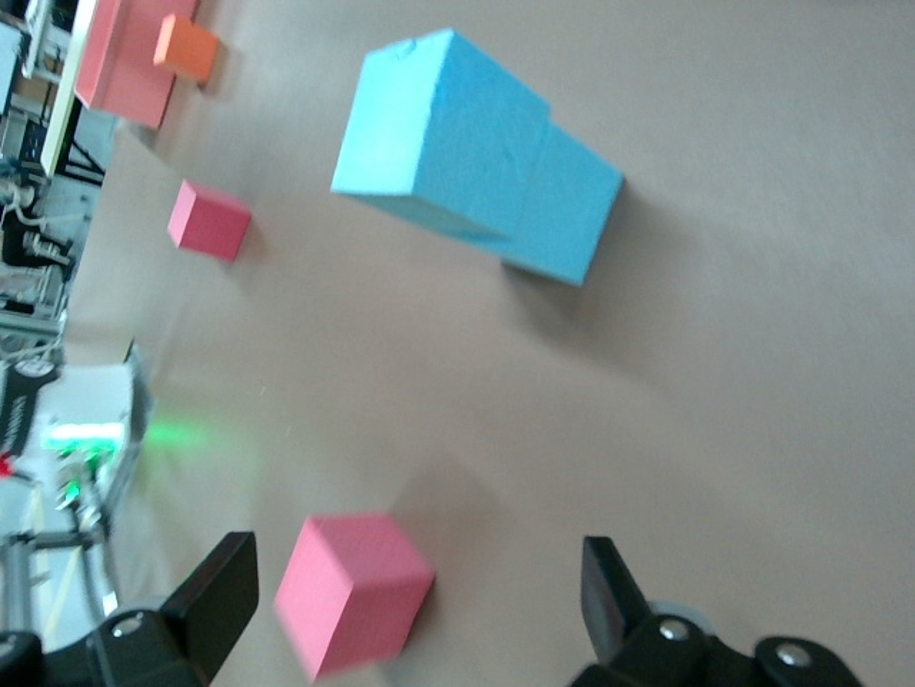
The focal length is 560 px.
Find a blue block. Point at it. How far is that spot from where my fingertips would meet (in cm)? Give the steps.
Where the fingertips would meet: at (424, 547), depth ≈ 16.4 cm
Blue block: at (443, 139), depth ≈ 19.9 cm
Ahead = object depth − fingertip depth = 19.9 − 16.4 = 3.5 cm
Right of the fingertips ≈ 0.5 cm
Down from the fingertips ≈ -13.4 cm
Distance = √(ahead² + right² + down²) = √(3.5² + 0.5² + (-13.4)²) = 13.9 cm
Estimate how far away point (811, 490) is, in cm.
19.7
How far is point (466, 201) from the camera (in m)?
0.214
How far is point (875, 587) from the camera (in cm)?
18.0
